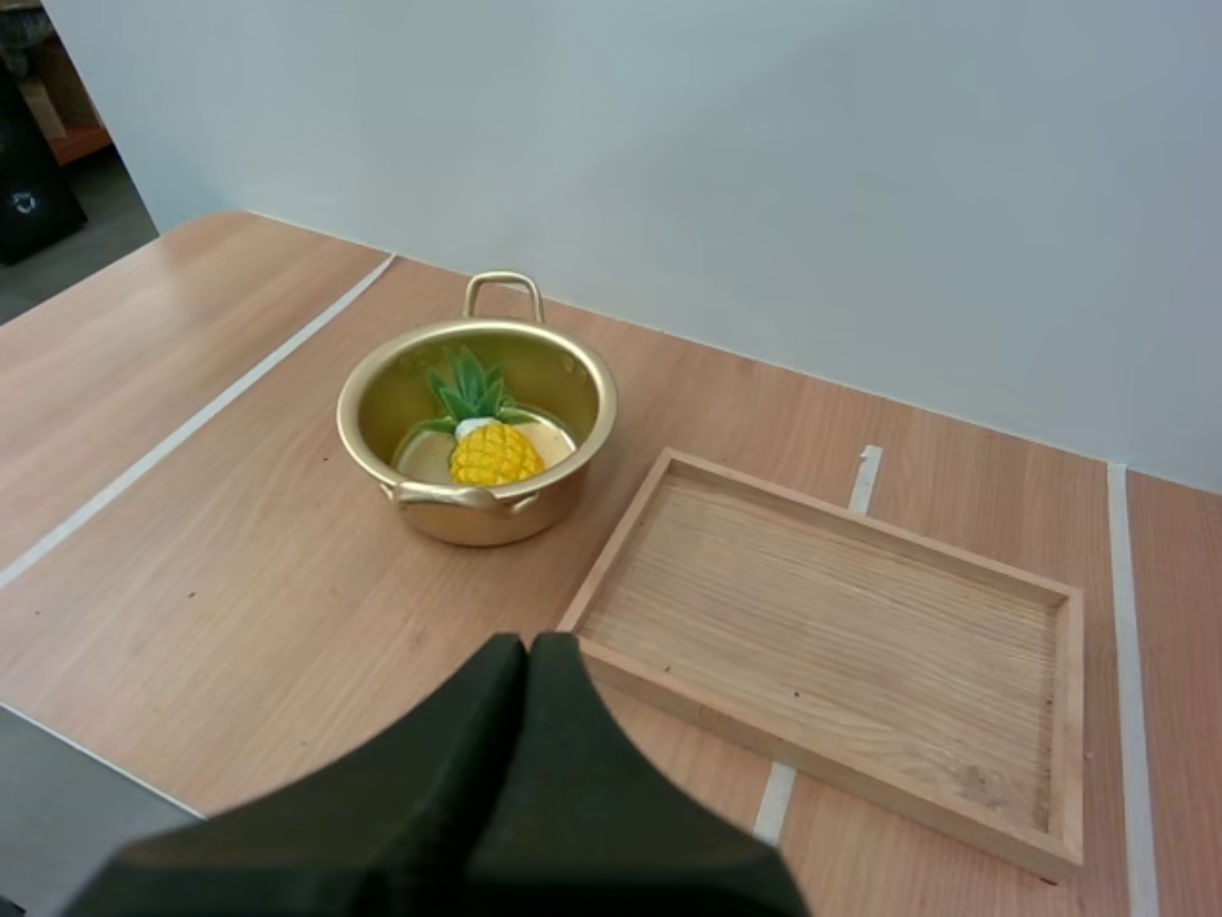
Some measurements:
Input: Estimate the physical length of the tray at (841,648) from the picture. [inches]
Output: 10.2 inches
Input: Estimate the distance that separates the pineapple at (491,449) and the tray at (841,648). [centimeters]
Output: 22.6 centimeters
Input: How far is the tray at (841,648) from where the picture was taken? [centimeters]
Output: 40.5 centimeters
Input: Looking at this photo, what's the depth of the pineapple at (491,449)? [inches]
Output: 17.0 inches
